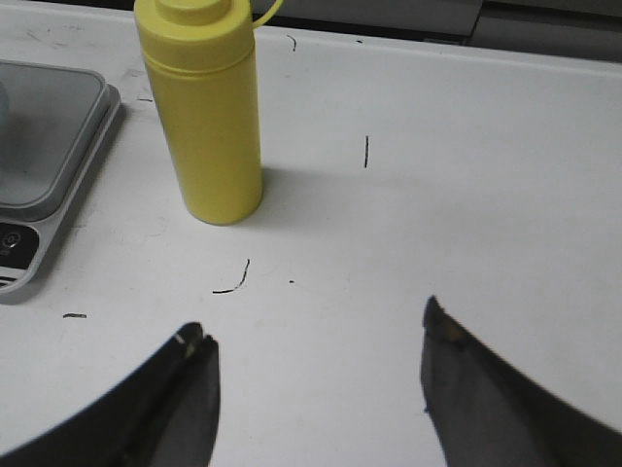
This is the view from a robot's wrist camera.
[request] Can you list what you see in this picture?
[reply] I can see a yellow bottle, part of a grey device that looks like a scale, a pale tabletop with dark marks, and two blurry dark gripper fingers.
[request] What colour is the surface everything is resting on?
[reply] The surface is white or pale grey.
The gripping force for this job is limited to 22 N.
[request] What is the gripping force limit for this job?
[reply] The gripping force limit is 22 N.
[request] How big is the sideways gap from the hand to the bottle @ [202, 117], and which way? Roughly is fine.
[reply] Left: 66 mm
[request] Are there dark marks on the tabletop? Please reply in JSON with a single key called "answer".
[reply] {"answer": "yes"}
